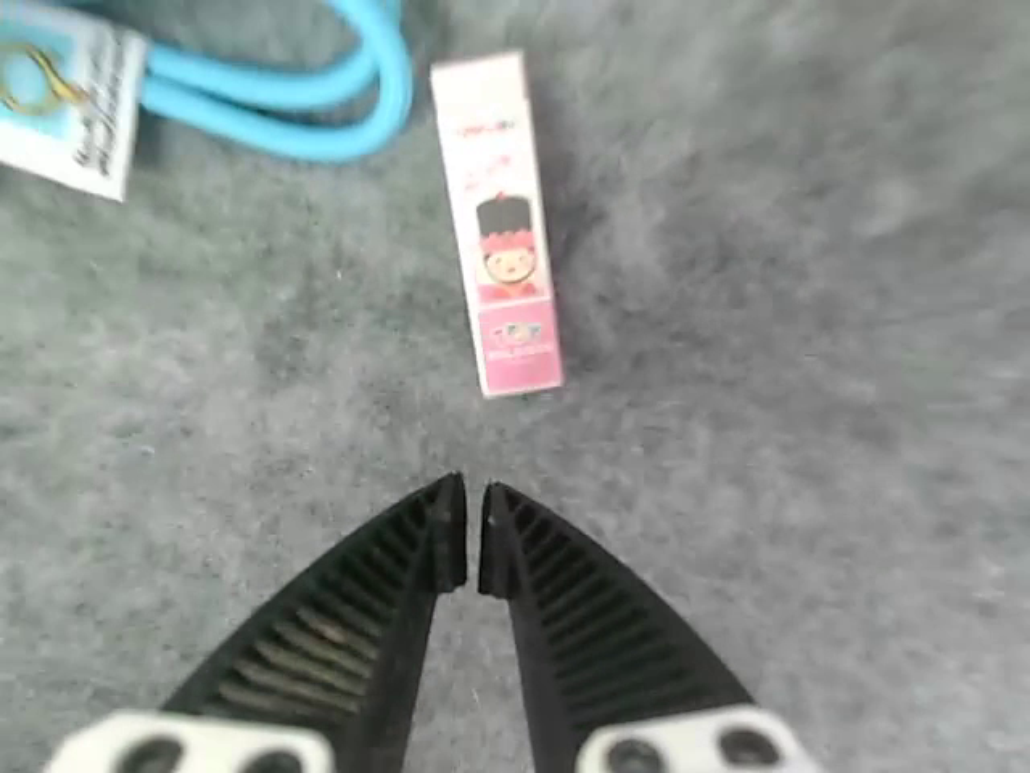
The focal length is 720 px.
<question>Okay, and how long is the pink box? Tell me briefly.</question>
<answer>About 0.059 m, I think.</answer>
<question>Tell me how far into the scene the small white tag sits, measured from the camera. Tell me briefly.</question>
<answer>0.125 m.</answer>
<question>What's the camera's distance to the pink box? Tell me briefly.</question>
<answer>Around 0.125 m.</answer>
<question>Do you know how wide the pink box is? Tell me briefly.</question>
<answer>About 0.016 m across.</answer>
